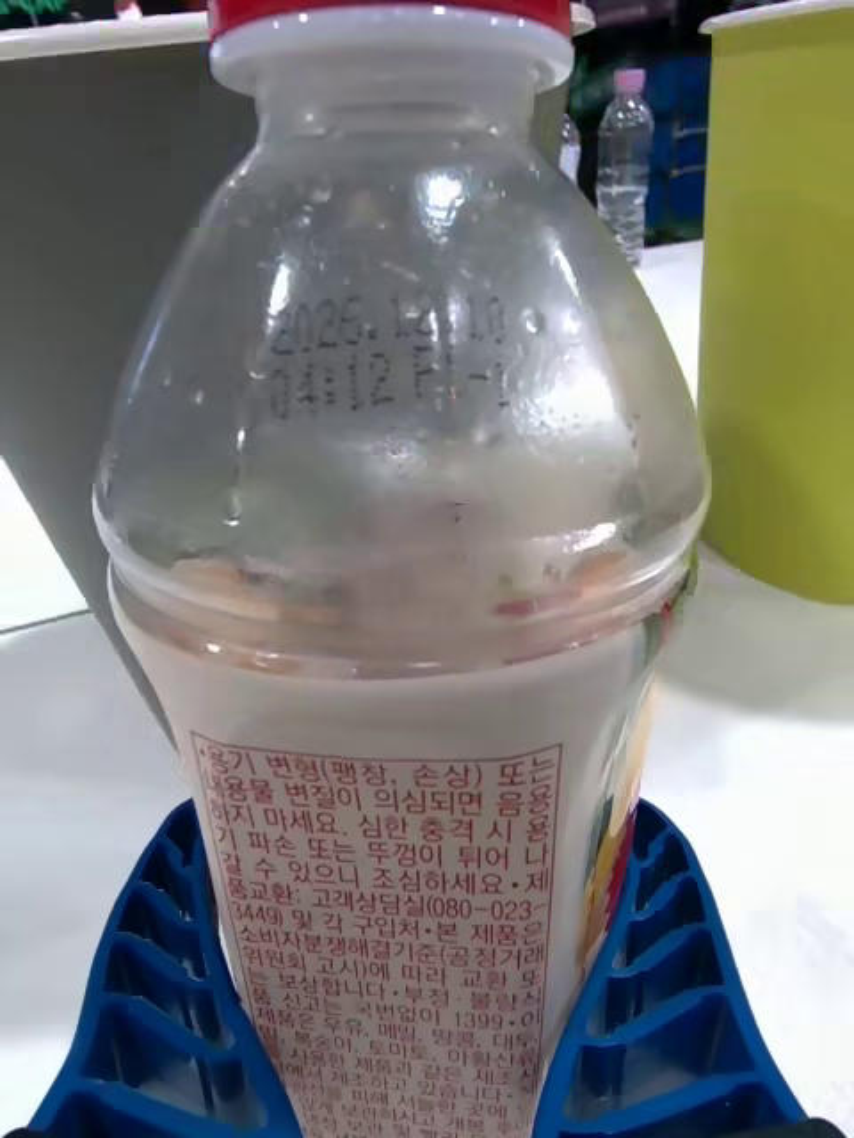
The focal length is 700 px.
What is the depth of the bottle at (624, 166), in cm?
79.8
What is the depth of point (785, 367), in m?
0.284
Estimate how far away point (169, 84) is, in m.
0.115
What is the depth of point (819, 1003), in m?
0.189
